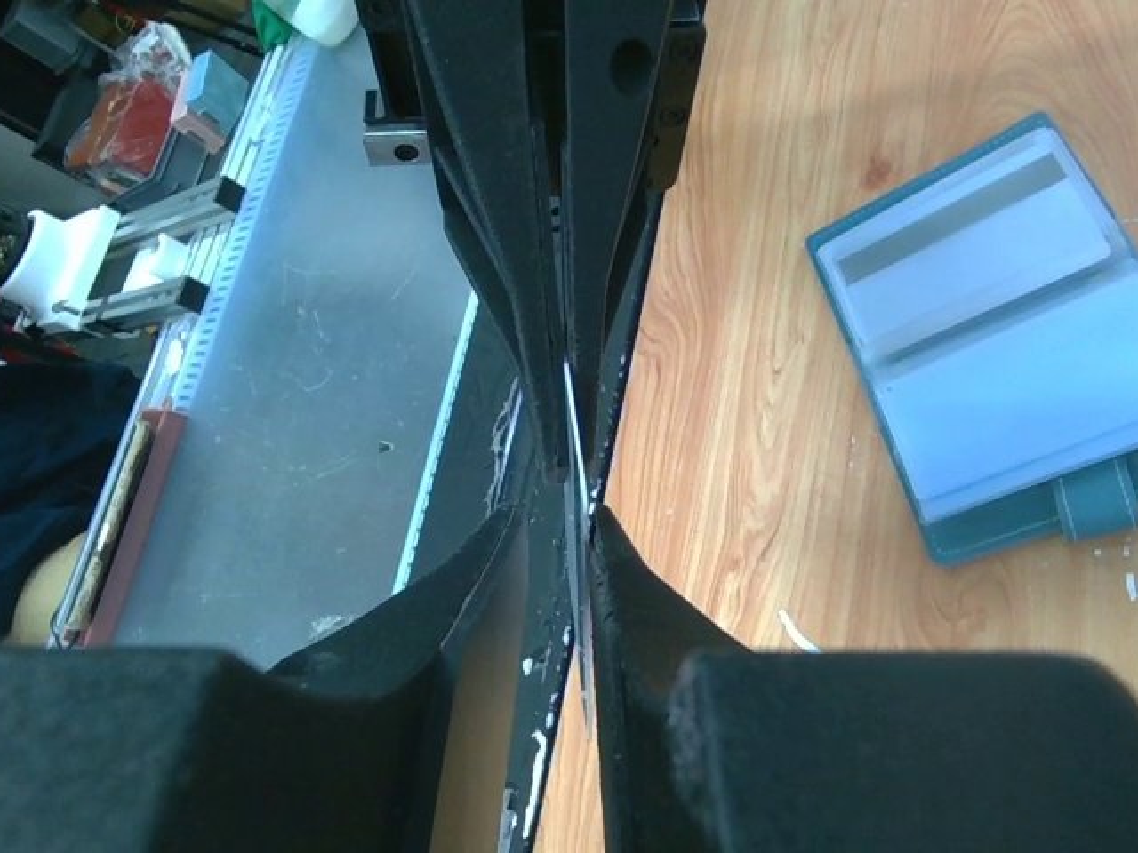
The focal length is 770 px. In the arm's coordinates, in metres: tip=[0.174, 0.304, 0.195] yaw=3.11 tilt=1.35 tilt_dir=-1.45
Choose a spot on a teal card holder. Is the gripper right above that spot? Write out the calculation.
Teal card holder: pixel (1085, 505)
Going straight down, the gripper lands at: (833, 646)
Offset right in the image ≈ 0.091 m
Offset up in the image ≈ 0.034 m
Image right, in the arm's axes = (cos(yaw), sin(yaw)) = (cos(3.11), sin(3.11)) = (-1.000, 0.032)
Image up, in the arm's axes = (-sin(yaw), cos(yaw)) = (-0.032, -1.000)
Move = offset right × image right + offset up × image up = 0.091 × (-1.000, 0.032) + 0.034 × (-0.032, -1.000) = (-0.092, -0.031) m
Goal = tip + move = (0.174, 0.304) + (-0.092, -0.031) = (0.082, 0.273) m
Distance to move = √((-0.092)² + (-0.031)²) = 0.097 m
Lined up (within 0.02 m)? 0.097 ≥ 0.02, so no
